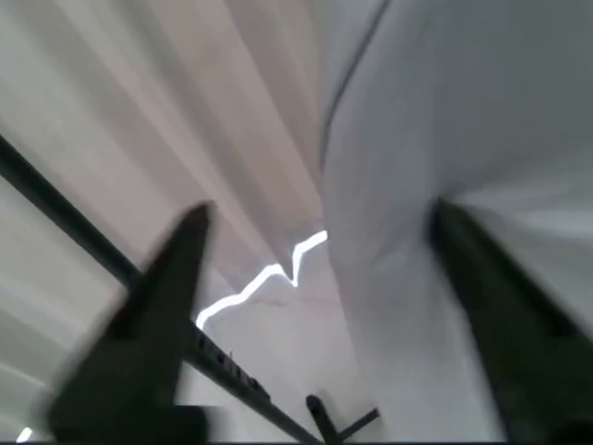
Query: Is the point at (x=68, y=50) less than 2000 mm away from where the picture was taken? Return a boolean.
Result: True
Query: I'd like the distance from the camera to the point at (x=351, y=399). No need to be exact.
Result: About 1067 mm.
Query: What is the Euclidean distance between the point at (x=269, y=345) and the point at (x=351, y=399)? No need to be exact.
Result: About 317 mm.
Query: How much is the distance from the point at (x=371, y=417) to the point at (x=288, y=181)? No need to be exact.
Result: About 711 mm.
